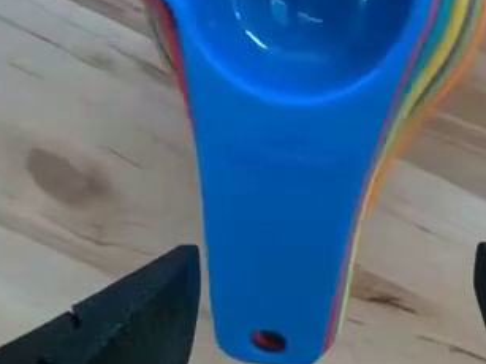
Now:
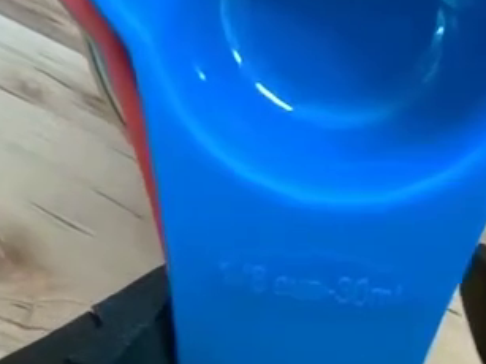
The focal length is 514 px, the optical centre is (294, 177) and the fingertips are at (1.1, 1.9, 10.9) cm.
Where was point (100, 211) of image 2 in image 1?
[152, 151]
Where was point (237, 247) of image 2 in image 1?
[240, 132]
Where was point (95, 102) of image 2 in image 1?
[149, 67]
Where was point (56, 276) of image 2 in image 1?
[121, 203]
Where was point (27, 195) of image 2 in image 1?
[100, 140]
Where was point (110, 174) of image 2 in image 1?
[159, 123]
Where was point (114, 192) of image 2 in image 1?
[163, 136]
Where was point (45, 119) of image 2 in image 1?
[112, 82]
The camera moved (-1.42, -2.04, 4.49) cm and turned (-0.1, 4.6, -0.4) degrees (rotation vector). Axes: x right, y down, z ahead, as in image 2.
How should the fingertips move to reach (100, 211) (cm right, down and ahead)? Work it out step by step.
Match in image 1: (152, 151)
Lens distortion: small
Without the rotation = (152, 151) rotated by (0.1, -4.6, 0.4) degrees = (107, 148)
Shift in y = 148 - 211 = -63 px
Pixels from centre = 148 - 177 = -29 px
Depth = (focal length * move down - pixels from centre * move ahead) / shift = (514 * (-2.04) - (-29) * 4.49) / (-63) = (-1048.56 - (-130.21)) / (-63) = -918.35 / (-63) = 14.6 cm
Right of the camera = (x - centre x) * depth / focal length = (100 - 294) * 14.6 / 514 = -5.5 cm
Down from the camera = (y - centre y) * depth / focal length = (211 - 177) * 14.6 / 514 = 1.0 cm
Offset = (right, down, depth) - fingertips = (-5.5, 1.0, 14.6) - (1.1, 1.9, 10.9) = (-6.6, -0.9, 3.7) cm
Between the fingers? no
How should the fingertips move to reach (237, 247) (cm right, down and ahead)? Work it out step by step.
Match in image 1: (240, 132)
Lens distortion: small
Without the rotation = (240, 132) rotated by (0.1, -4.6, 0.4) degrees = (198, 130)
Shift in y = 130 - 247 = -117 px
Pixels from centre = 130 - 177 = -47 px
Depth = (focal length * move down - pixels from centre * move ahead) / shift = (514 * (-2.04) - (-47) * 4.49) / (-117) = (-1048.56 - (-211.03)) / (-117) = -837.53 / (-117) = 7.2 cm
Right of the camera = (x - centre x) * depth / focal length = (237 - 294) * 7.2 / 514 = -0.8 cm
Down from the camera = (y - centre y) * depth / focal length = (247 - 177) * 7.2 / 514 = 1.0 cm
Offset = (right, down, depth) - fingertips = (-0.8, 1.0, 7.2) - (1.1, 1.9, 10.9) = (-1.9, -0.9, -3.7) cm
Between the fingers? no
